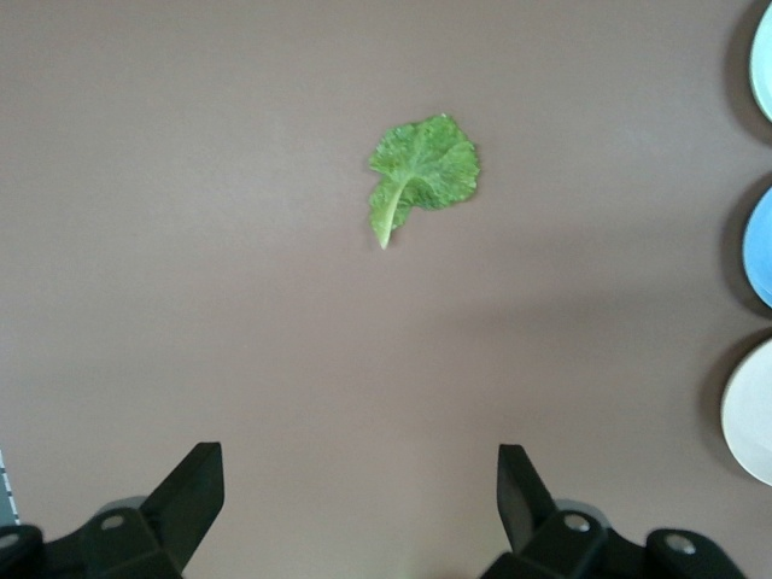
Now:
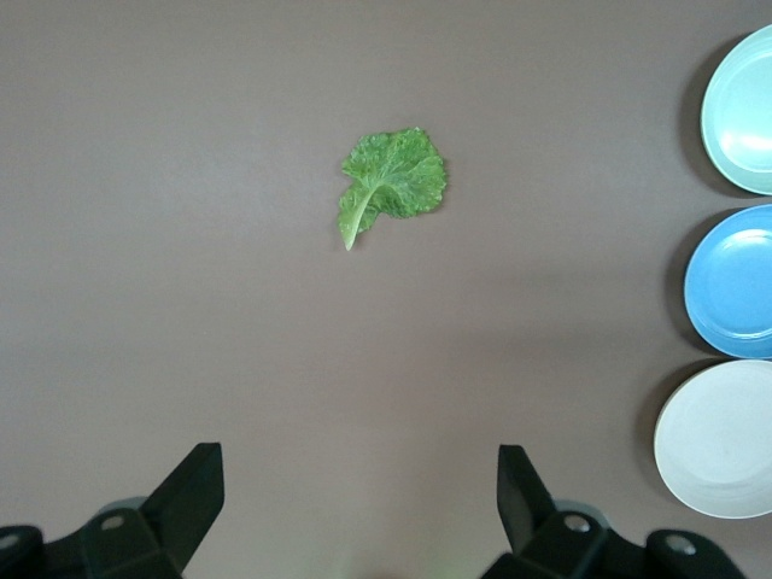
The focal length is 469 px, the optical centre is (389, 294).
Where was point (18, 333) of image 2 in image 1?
[64, 362]
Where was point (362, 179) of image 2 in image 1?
[391, 173]
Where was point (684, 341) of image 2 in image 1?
[746, 310]
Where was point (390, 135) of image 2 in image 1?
[416, 125]
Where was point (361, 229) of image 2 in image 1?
[395, 226]
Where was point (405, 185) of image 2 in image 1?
[437, 175]
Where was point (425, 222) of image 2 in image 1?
[460, 212]
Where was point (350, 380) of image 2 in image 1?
[397, 381]
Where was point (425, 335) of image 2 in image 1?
[470, 328]
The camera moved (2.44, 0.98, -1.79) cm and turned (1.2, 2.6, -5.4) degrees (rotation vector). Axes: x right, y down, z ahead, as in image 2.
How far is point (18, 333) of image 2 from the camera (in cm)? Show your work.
In image 1: (64, 362)
Lens distortion: small
With the camera's turn undone = (64, 362) rotated by (-1.2, -2.6, 5.4) degrees = (25, 341)
Shift in y = 341 - 333 = 8 px, too small to triangulate
Depth: about 65.6 cm
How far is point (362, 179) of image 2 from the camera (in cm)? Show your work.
In image 1: (391, 173)
Lens distortion: small
With the camera's turn undone = (391, 173) rotated by (-1.2, -2.6, 5.4) degrees = (381, 183)
Shift in x = 381 - 362 = 19 px
Pixels from centre = 381 - 389 = -8 px
Depth = (focal length * move right - pixels from centre * move ahead) / shift = (469 * 2.44 - (-8) * (-1.79)) / 19 = (1144.36 - 14.32) / 19 = 1130.04 / 19 = 59.5 cm
